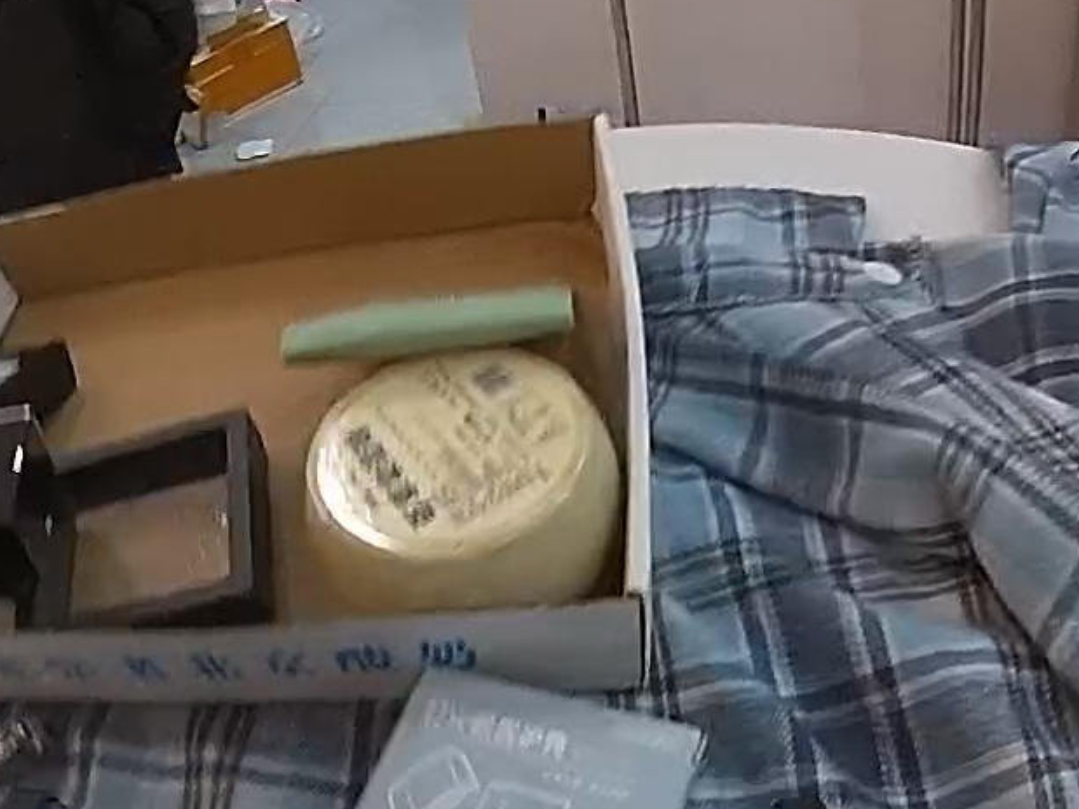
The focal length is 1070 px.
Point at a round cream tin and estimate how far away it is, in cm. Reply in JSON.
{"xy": [464, 485], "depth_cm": 22.8}
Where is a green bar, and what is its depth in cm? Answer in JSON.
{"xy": [427, 321], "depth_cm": 25.1}
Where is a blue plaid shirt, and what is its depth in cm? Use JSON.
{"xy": [1017, 581], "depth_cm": 21.2}
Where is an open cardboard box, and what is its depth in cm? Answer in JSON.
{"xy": [234, 656], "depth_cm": 24.0}
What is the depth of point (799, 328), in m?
0.28
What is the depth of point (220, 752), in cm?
25.3
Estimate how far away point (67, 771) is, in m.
0.26
